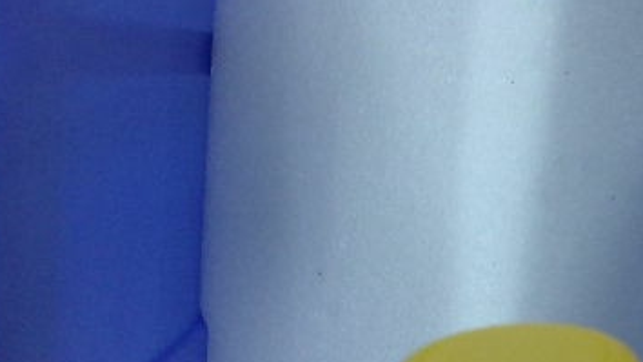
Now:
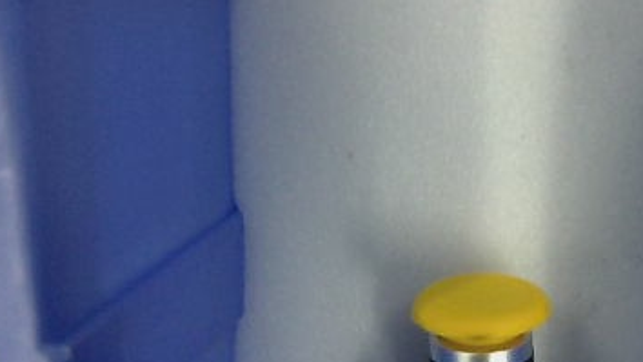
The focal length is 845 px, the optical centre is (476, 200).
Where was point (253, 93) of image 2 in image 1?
[226, 208]
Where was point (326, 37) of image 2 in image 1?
[302, 157]
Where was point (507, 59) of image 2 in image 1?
[482, 188]
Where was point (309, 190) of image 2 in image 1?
[276, 306]
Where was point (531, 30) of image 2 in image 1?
[507, 161]
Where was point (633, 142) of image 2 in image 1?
[602, 276]
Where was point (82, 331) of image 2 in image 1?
out of view
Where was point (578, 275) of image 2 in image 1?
out of view
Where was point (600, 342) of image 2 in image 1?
out of view
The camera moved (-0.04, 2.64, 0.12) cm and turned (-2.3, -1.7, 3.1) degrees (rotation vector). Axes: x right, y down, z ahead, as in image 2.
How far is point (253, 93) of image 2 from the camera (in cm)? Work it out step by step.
Match in image 1: (226, 208)
Lens distortion: small
Without the rotation = (226, 208) rotated by (2.3, 1.7, -3.1) degrees = (253, 187)
Parallax in y = 187 - 93 = 94 px
Pixels from centre = 187 - 200 = -13 px
Depth = (focal length * move down - pixels from centre * move ahead) / parallax = (845 * 2.64 - (-13) * 0.12) / 94 = (2230.8 - (-1.56)) / 94 = 2232.36 / 94 = 23.7 cm
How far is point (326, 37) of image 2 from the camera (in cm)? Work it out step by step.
Match in image 1: (302, 157)
Lens distortion: small
Without the rotation = (302, 157) rotated by (2.3, 1.7, -3.1) degrees = (325, 132)
Parallax in y = 132 - 37 = 95 px
Pixels from centre = 132 - 200 = -68 px
Depth = (focal length * move down - pixels from centre * move ahead) / parallax = (845 * 2.64 - (-68) * 0.12) / 95 = (2230.8 - (-8.16)) / 95 = 2238.96 / 95 = 23.6 cm
